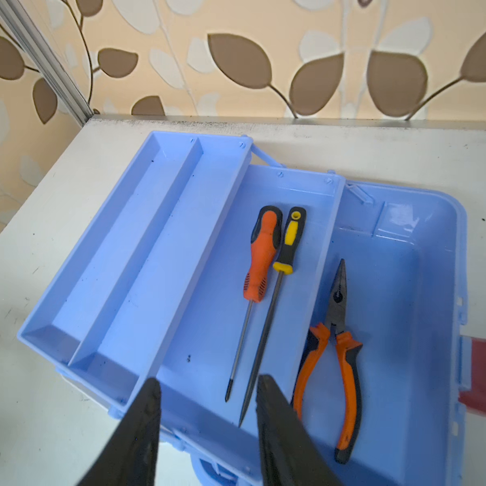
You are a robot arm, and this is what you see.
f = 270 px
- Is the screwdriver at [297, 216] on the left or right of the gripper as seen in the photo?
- Right
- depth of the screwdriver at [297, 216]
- 25 cm
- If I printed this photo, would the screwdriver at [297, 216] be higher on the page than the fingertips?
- Yes
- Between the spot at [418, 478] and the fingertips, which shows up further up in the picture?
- The fingertips
